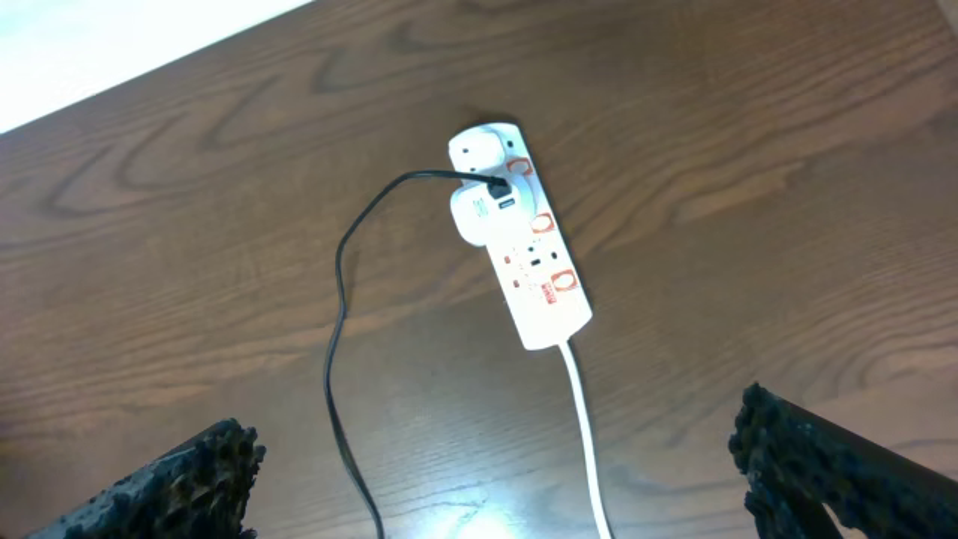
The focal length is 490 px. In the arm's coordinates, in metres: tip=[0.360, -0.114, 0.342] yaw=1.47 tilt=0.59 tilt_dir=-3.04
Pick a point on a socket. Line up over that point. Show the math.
Socket: pixel (517, 246)
Spot straight below the gripper: (526, 363)
Offset right in the picture ≈ -0.006 m
Offset up in the picture ≈ 0.102 m
Picture right, in the arm's axes = (cos(yaw), sin(yaw)) = (cos(1.47), sin(1.47)) = (0.101, 0.995)
Picture up, in the arm's axes = (-sin(yaw), cos(yaw)) = (-0.995, 0.101)
Move = offset right · picture right + offset up · picture up = -0.006 · (0.101, 0.995) + 0.102 · (-0.995, 0.101) = (-0.102, 0.004) m
Goal = tip + move = (0.360, -0.114) + (-0.102, 0.004) = (0.258, -0.110) m
Distance to move = √((-0.102)² + 0.004²) = 0.102 m
Lined up before moving (within 0.02 m)? 0.102 ≥ 0.02, so no
